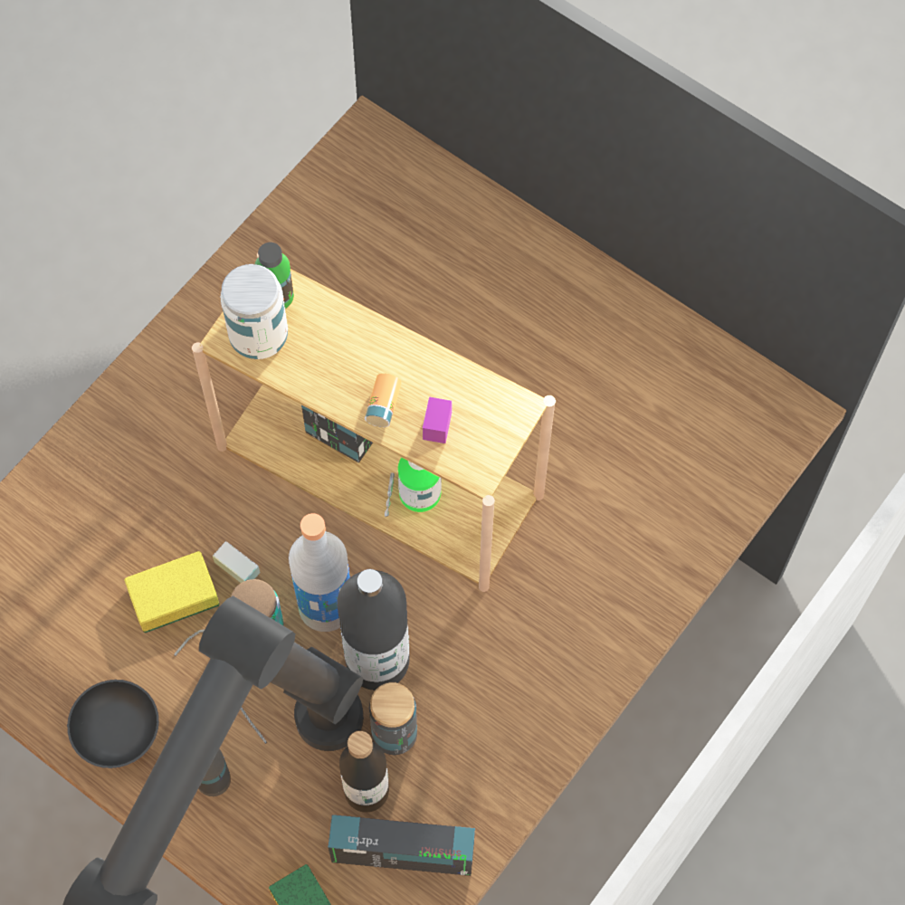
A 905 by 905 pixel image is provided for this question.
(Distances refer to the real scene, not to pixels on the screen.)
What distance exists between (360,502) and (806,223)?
0.735m

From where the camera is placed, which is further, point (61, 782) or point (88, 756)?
point (61, 782)

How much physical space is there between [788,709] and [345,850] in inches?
41.39

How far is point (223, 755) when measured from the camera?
8.339ft

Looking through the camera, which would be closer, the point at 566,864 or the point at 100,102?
the point at 566,864

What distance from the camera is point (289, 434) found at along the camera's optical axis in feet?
9.247

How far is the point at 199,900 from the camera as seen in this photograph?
3265mm

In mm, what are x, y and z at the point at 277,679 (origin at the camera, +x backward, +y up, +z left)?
(-2202, -255, 197)

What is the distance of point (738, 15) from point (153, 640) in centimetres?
200.6

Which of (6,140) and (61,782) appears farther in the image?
(6,140)

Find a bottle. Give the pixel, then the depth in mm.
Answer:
[318, 574], 2521 mm

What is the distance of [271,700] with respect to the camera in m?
2.665

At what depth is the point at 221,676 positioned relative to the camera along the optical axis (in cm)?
206.4

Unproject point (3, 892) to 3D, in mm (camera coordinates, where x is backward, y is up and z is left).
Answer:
(-3268, -735, 751)

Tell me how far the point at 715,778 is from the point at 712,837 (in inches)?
31.46

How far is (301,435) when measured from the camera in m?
2.818

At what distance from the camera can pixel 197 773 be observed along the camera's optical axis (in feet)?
6.849

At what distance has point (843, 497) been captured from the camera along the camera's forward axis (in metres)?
3.568
